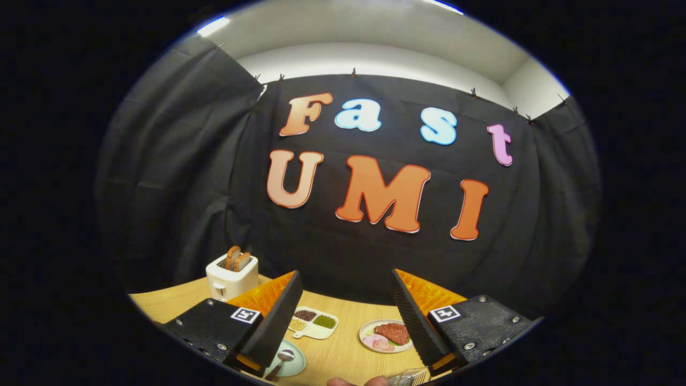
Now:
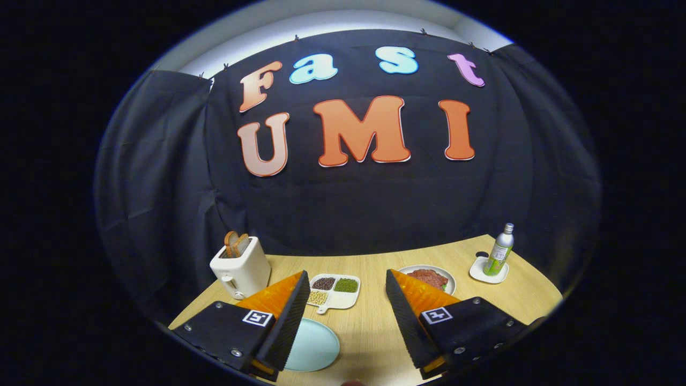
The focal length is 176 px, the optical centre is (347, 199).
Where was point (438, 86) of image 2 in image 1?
[467, 162]
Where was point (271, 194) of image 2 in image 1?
[281, 223]
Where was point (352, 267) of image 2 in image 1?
[334, 308]
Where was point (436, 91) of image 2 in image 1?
[463, 169]
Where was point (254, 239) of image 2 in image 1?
[254, 259]
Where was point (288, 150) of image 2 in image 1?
[311, 191]
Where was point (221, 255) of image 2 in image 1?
[219, 263]
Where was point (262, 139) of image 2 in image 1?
[291, 170]
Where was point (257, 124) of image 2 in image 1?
[291, 154]
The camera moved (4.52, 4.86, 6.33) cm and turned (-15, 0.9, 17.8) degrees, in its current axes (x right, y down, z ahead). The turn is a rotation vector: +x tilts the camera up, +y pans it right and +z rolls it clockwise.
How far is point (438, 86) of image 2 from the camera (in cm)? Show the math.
In image 1: (467, 162)
Lens distortion: too large to triangulate
Depth by eye: about 54.3 cm
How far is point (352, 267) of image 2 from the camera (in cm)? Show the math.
In image 1: (334, 308)
Lens distortion: too large to triangulate
Depth by eye: about 61.1 cm
